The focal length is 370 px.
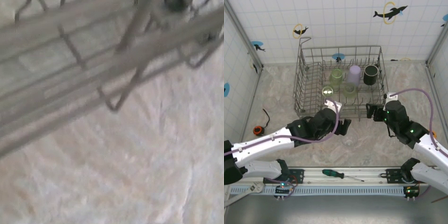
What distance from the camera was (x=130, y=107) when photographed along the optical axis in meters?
0.34

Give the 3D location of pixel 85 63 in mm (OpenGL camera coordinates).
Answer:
(-25, 46, -349)

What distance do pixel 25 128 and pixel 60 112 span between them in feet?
0.11

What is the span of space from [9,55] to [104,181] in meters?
0.14

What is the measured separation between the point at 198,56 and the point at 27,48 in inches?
6.81

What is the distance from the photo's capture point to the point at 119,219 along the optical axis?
0.995 ft

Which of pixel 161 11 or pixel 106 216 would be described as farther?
pixel 161 11

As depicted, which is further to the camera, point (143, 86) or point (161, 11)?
point (161, 11)

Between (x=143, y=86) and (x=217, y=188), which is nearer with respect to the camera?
(x=217, y=188)

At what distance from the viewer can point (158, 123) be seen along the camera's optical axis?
344 mm

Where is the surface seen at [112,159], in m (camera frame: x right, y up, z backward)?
(0.000, -0.040, -0.321)

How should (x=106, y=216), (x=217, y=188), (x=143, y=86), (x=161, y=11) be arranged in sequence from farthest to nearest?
(x=161, y=11)
(x=143, y=86)
(x=217, y=188)
(x=106, y=216)

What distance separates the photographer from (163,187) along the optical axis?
32.2 centimetres

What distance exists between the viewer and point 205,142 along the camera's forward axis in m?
0.35

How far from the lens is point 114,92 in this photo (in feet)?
1.13

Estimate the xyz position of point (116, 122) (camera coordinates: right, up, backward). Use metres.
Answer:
(0.004, -0.009, -0.335)

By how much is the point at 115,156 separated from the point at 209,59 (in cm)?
14.7

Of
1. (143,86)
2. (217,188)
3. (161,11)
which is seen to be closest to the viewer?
(217,188)

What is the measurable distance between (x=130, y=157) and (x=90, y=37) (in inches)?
4.89

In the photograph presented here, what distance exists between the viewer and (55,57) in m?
0.34

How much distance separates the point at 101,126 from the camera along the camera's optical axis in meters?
0.33

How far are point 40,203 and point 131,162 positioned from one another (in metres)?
0.08

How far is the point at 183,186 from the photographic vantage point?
0.33m
